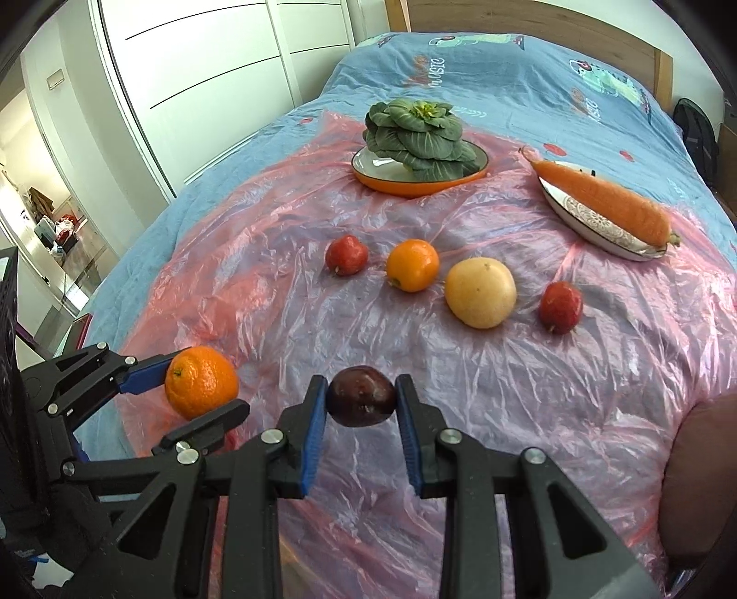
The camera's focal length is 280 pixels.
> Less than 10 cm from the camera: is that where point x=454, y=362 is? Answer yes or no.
No.
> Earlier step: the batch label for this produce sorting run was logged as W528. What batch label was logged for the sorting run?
W528
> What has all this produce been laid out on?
It is on a thin, see-through pink plastic sheet spread over a bed with a blue cover.
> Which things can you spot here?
I can see a leafy green vegetable, a carrot, two plates, two small red fruits, two orange fruits, a pale yellow round fruit, a dark brown round item and black grippers.
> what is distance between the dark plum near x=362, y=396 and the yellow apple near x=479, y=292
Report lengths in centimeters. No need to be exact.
Roughly 11 cm.
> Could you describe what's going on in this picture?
Black gripper jaws with blue pads hold a round, dark brown item, while another gripper at the left holds an orange. Several fruits or vegetables lie in front of them, with a leafy green vegetable and a large carrot on plates farther back. Everything is set out in a bedroom, with white cabinet doors and an open doorway to the left.
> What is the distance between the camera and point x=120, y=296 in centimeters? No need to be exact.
About 30 cm from the camera.
